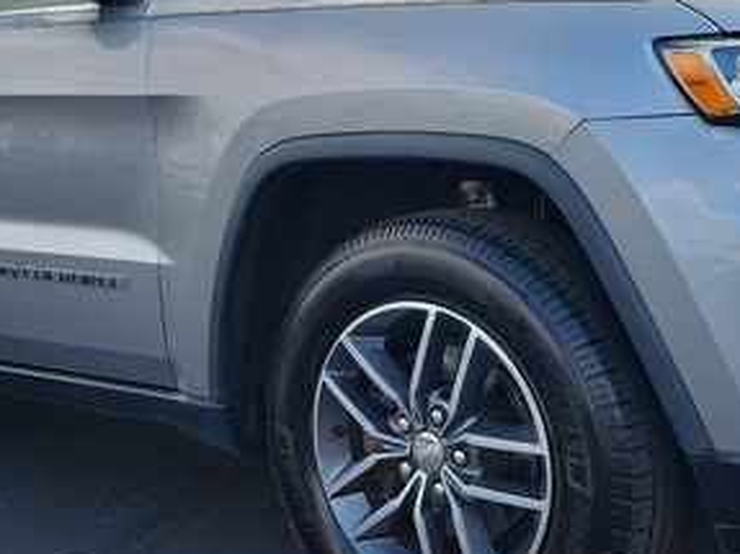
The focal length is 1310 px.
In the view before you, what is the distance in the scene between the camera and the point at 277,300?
3.01 m

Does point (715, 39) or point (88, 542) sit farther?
point (88, 542)

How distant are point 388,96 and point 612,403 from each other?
2.35 feet

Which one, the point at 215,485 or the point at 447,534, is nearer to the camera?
the point at 447,534

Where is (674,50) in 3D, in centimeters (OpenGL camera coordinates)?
(52, 39, -221)

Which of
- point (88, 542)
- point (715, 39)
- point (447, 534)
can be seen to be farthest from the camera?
point (88, 542)

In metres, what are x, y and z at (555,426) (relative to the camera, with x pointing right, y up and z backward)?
(0.34, -0.27, -2.37)

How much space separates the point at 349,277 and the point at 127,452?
194 cm

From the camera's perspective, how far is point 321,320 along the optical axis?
2678mm

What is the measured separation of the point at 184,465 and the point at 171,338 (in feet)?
4.25

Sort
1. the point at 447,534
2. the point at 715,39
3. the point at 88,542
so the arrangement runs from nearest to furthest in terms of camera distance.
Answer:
the point at 715,39 < the point at 447,534 < the point at 88,542

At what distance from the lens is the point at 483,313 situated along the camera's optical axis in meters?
2.44

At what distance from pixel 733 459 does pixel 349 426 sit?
862mm

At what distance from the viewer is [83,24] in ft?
10.1

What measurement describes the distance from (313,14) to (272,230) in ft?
1.61

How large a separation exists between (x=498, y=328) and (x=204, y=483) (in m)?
1.78

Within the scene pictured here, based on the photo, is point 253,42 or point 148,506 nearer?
point 253,42

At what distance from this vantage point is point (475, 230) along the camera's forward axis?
249 centimetres

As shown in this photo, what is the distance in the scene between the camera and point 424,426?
2625 mm

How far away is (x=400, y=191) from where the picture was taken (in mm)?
2857

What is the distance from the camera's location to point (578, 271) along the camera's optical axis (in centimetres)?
242

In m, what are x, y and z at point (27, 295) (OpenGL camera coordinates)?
(-0.84, -0.04, -3.22)

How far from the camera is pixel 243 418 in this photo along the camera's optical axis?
9.78 feet
